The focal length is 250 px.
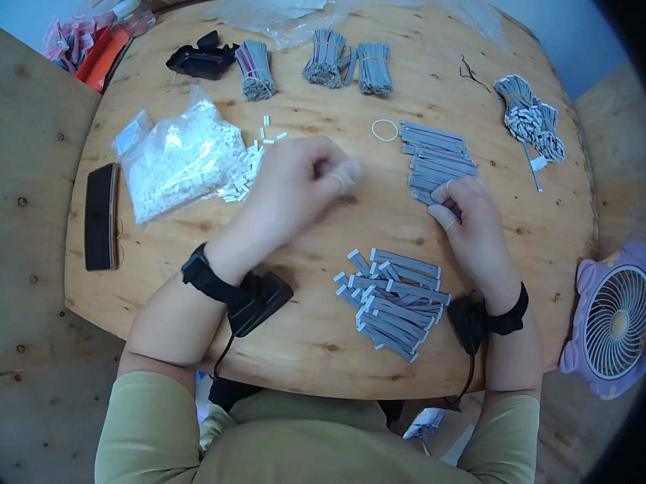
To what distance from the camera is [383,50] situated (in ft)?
0.829

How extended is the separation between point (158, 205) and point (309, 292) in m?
0.206

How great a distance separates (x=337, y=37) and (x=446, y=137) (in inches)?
7.79

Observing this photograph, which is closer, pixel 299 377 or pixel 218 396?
pixel 299 377

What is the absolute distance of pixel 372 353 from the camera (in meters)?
0.264

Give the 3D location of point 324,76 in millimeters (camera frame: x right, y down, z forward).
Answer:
(8, -202, 255)

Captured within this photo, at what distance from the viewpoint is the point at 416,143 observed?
0.875 feet

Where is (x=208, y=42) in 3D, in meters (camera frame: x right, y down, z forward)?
(-0.174, -0.327, 0.271)

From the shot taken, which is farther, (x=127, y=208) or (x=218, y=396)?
(x=218, y=396)

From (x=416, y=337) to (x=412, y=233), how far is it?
0.388ft

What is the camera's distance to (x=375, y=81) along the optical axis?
0.248m

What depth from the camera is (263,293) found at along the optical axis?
21.0 centimetres

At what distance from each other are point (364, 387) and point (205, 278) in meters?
0.224

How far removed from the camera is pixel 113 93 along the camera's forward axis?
0.277m

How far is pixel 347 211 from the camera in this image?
0.894 feet

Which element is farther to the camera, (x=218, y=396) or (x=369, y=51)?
(x=218, y=396)

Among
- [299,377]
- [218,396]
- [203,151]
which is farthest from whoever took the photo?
[218,396]

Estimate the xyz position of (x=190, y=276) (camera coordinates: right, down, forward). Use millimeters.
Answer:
(-101, 27, 170)

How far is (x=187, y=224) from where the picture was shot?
270 mm

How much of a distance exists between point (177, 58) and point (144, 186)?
23.3 centimetres

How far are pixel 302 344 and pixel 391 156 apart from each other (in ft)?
0.794

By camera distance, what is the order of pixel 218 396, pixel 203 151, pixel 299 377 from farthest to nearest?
pixel 218 396, pixel 299 377, pixel 203 151

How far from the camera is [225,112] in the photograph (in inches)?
10.78
